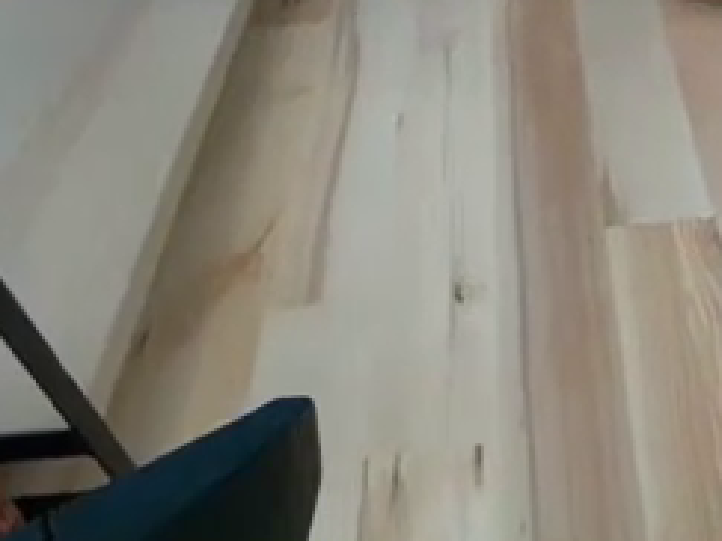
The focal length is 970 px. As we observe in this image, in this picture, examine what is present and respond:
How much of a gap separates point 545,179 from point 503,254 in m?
0.05

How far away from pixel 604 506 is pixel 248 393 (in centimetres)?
13.5

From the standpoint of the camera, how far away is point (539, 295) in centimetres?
36.8

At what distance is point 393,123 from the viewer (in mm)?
468

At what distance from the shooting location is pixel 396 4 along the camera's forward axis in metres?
0.55

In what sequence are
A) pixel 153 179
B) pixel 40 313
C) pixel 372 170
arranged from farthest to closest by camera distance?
pixel 372 170 > pixel 153 179 > pixel 40 313

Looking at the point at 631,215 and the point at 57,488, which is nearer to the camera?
the point at 57,488

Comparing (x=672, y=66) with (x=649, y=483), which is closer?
(x=649, y=483)

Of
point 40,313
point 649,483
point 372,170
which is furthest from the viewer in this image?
point 372,170

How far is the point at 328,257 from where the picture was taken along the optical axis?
406 mm

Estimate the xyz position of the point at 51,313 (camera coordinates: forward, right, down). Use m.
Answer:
(0.344, -0.098, 0.014)

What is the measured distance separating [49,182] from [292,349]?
114 millimetres

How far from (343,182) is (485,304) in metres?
0.10

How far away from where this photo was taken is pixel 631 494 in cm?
29.9

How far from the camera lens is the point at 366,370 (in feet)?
1.18

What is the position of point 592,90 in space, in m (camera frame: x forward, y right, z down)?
(0.460, 0.113, -0.088)

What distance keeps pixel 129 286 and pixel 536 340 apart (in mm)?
142

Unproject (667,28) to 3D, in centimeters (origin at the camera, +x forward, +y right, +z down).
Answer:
(49.1, 16.2, -12.9)

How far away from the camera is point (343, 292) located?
1.277 ft

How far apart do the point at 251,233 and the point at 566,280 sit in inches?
5.41

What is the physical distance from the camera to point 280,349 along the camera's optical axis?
0.37 metres

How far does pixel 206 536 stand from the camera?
3.33 inches

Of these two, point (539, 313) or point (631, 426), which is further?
point (539, 313)
